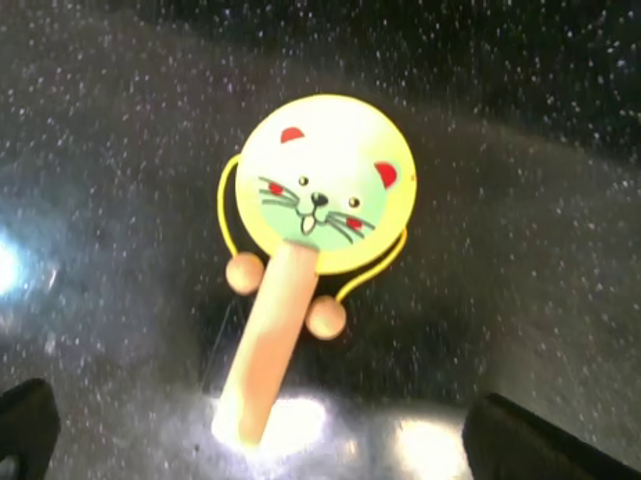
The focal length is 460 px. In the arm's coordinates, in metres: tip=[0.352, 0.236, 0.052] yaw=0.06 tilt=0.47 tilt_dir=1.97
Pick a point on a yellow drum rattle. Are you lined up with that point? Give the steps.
Yellow drum rattle: at (326, 177)
Where the gripper would land: (283, 360)
Error right in the picture ≈ 0.010 m
Error up in the picture ≈ 0.050 m
Picture right, in the arm's axes = (cos(yaw), sin(yaw)) = (cos(0.06), sin(0.06)) = (0.998, 0.060)
Picture up, in the arm's axes = (-sin(yaw), cos(yaw)) = (-0.060, 0.998)
Move = error right × picture right + error up × picture up = 0.010 × (0.998, 0.060) + 0.050 × (-0.060, 0.998) = (0.007, 0.051) m
Goal = tip + move = (0.352, 0.236) + (0.007, 0.051) = (0.359, 0.287) m
Length of the move = √(0.007² + 0.051²) = 0.051 m
Lined up (within 0.02 m)? 0.051 ≥ 0.02, so no
